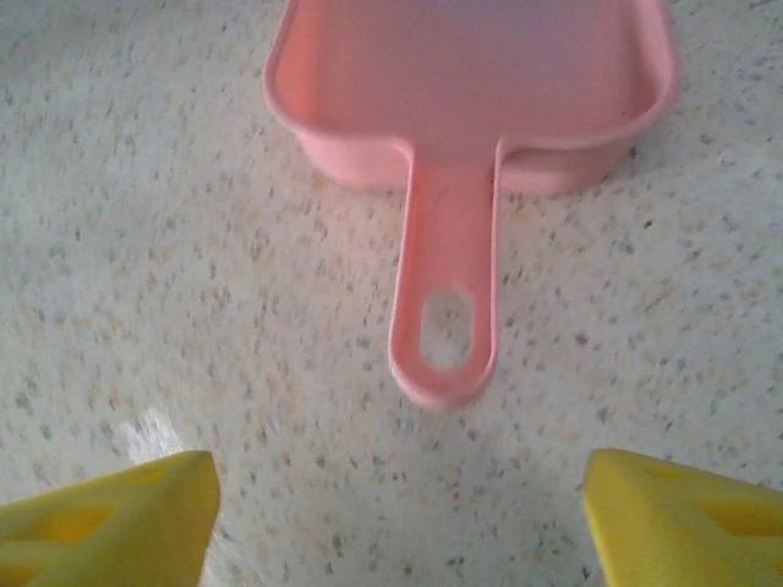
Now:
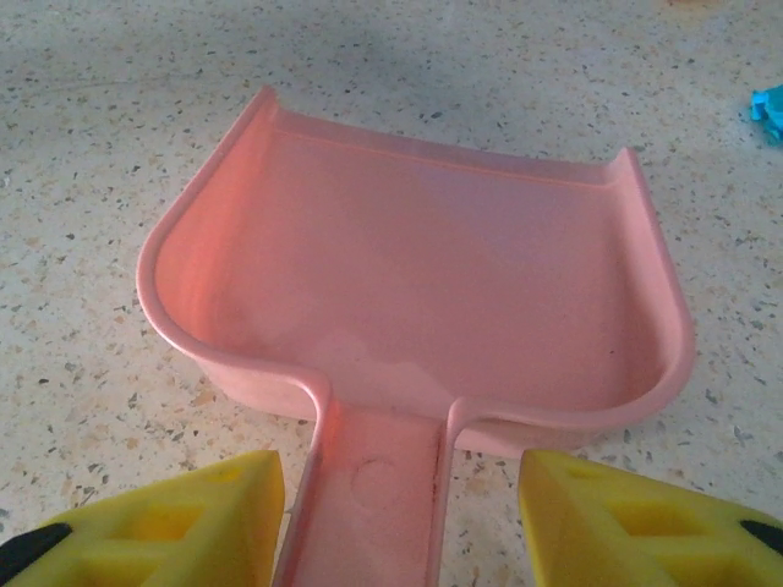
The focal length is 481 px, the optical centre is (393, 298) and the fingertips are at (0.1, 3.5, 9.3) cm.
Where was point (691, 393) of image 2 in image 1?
[689, 138]
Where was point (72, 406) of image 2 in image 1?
[233, 202]
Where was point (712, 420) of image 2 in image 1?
[703, 156]
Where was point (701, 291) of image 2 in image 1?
[707, 55]
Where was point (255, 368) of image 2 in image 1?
[360, 140]
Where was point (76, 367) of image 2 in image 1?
[227, 177]
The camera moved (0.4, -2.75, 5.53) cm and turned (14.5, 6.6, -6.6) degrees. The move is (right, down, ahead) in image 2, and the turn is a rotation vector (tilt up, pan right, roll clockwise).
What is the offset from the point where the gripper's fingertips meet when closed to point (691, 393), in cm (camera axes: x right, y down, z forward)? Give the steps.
Match in image 1: (689, 138)
Lens distortion: small
Corrected for the turn = (689, 138) rotated by (-14.5, -6.6, 6.6) degrees = (615, 299)
Parallax in y = 299 − 393 = -94 px
Pixels from centre = 299 − 298 = 1 px
Depth = (focal length × move down − pixels from centre × move ahead) ÷ parallax = (481 × (-2.75) − 1 × 5.53) ÷ (-94) = (-1322.75 − 5.53) ÷ (-94) = -1328.28 ÷ (-94) = 14.1 cm
Right of the camera ≈ 8.9 cm
Down from the camera ≈ 2.8 cm
Offset = (right, down, depth) − fingertips = (8.9, 2.8, 14.1) − (0.1, 3.5, 9.3) = (8.8, -0.7, 4.8) cm
Would the fingertips close on that exact spot? no
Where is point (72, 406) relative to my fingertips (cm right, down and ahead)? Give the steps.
Match in image 1: (233, 202)
Lens distortion: small
Corrected for the turn = (233, 202) rotated by (-14.5, -6.6, 6.6) degrees = (179, 302)
Parallax in x = 179 − 72 = 107 px
Pixels from centre = 179 − 393 = -214 px
Depth = (focal length × move right − pixels from centre × move ahead) ÷ parallax = (481 × 0.4 − (-214) × 5.53) ÷ 107 = (192.4 − (-1183.42)) ÷ 107 = 1375.82 ÷ 107 = 12.9 cm
Right of the camera ≈ -8.8 cm
Down from the camera ≈ 2.9 cm
Offset = (right, down, depth) − fingertips = (-8.8, 2.9, 12.9) − (0.1, 3.5, 9.3) = (-8.9, -0.6, 3.6) cm
Would the fingertips close on that exact spot? no
